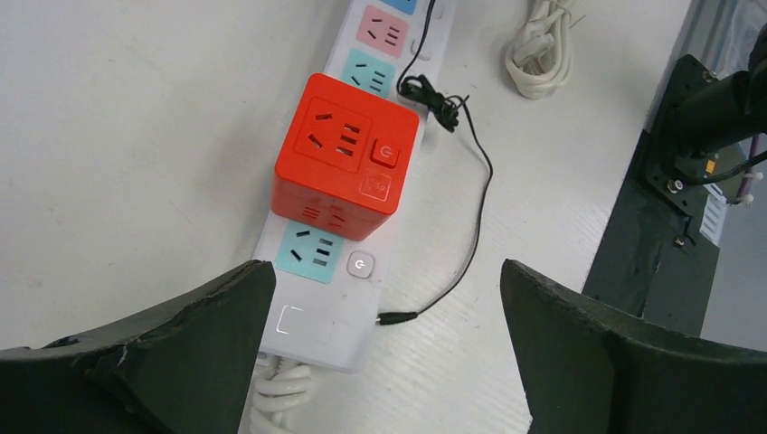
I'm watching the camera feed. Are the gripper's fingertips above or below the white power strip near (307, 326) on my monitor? The gripper's fingertips appear above the white power strip near (307, 326) in the picture.
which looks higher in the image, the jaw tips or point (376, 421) In the image, the jaw tips appear higher than point (376, 421).
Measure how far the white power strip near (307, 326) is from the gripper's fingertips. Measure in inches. Right now, the white power strip near (307, 326) is 3.5 inches from the gripper tips.
